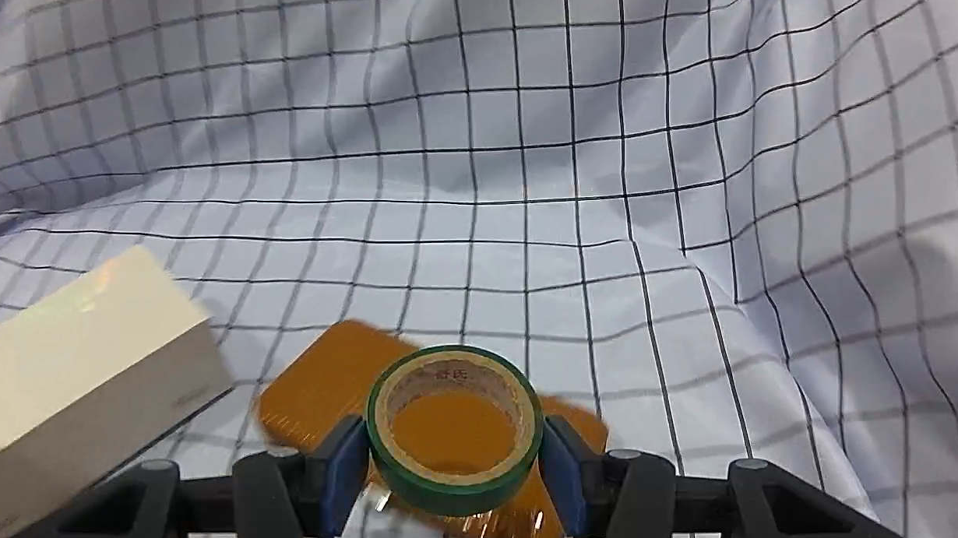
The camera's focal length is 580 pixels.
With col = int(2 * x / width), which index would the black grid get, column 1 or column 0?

column 1

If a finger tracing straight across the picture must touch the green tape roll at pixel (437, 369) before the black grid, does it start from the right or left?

left

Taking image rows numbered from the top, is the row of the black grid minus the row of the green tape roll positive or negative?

negative

